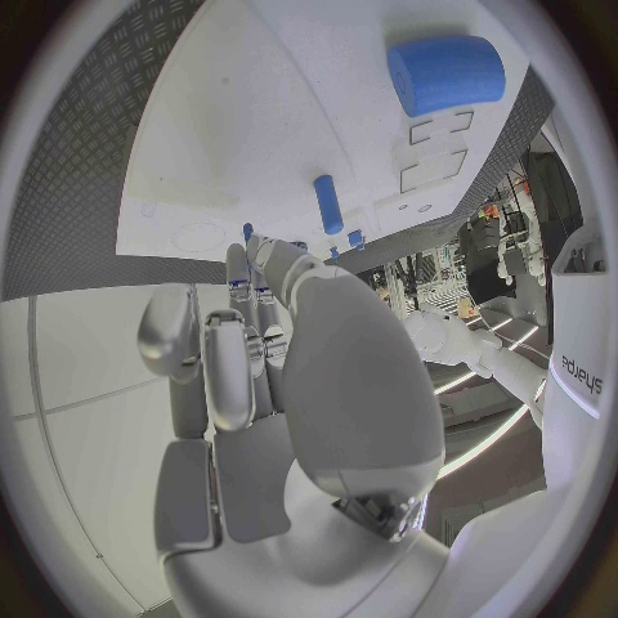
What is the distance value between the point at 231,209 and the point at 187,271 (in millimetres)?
163

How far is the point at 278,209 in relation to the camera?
0.531 ft

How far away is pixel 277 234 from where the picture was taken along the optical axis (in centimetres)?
21.4

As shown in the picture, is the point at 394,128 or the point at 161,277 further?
the point at 161,277

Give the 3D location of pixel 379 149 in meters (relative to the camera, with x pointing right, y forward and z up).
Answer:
(0.060, 0.107, 0.100)

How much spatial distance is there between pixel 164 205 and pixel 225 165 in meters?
0.060

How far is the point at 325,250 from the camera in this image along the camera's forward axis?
31.6cm

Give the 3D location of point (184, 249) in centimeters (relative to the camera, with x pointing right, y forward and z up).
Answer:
(-14.4, 17.8, 5.8)

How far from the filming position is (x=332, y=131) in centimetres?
9.0

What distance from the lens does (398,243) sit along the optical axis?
0.396 m

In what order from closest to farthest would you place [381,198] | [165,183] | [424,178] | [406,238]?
1. [165,183]
2. [424,178]
3. [381,198]
4. [406,238]

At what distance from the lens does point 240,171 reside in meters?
0.104

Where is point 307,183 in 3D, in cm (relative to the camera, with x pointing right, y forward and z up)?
(0.3, 13.6, 8.7)

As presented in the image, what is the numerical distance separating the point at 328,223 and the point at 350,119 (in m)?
0.061

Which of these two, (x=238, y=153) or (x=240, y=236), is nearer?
(x=238, y=153)

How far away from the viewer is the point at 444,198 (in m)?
0.189

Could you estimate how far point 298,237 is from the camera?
23.5 centimetres

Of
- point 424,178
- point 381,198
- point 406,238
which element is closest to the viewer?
point 424,178

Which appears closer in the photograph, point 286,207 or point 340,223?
point 340,223

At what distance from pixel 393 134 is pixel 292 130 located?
0.074 metres

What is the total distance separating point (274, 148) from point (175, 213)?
9.5 cm

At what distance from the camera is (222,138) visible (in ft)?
0.248

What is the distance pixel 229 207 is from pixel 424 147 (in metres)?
0.175
